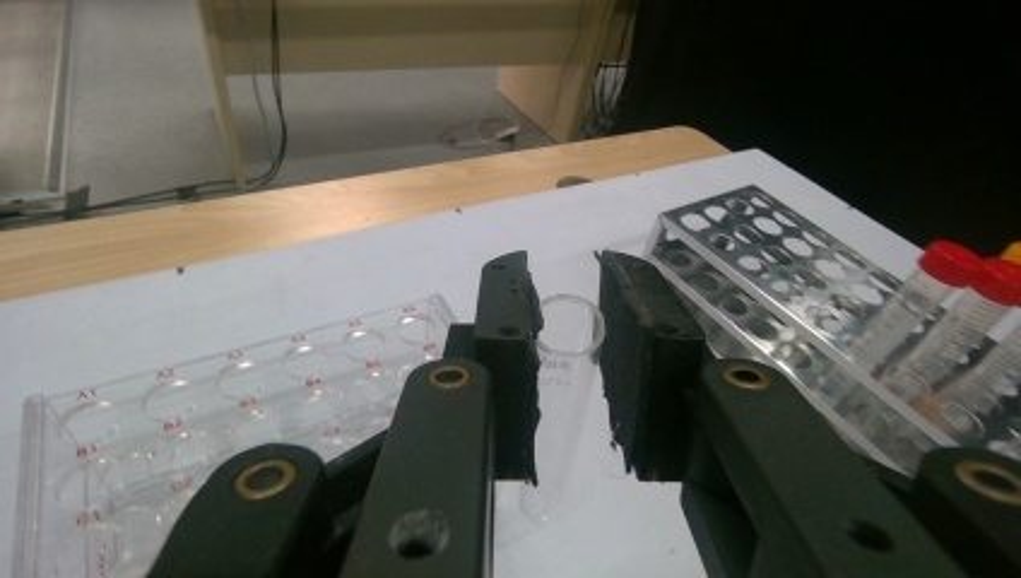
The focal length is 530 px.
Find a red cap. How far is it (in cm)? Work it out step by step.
Location: (947, 261)
Endpoints: (941, 281), (959, 246)
Span in pixels = sqrt((959 - 941)^2 + (281 - 246)^2) = 39 px
Actual span: about 1.7 cm
Depth = focal length * actual span / span in pixels = 530 * 1.7 / 39 = 23.1 cm
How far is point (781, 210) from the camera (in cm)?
35.6
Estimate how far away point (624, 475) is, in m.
0.273
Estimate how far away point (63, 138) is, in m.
1.587
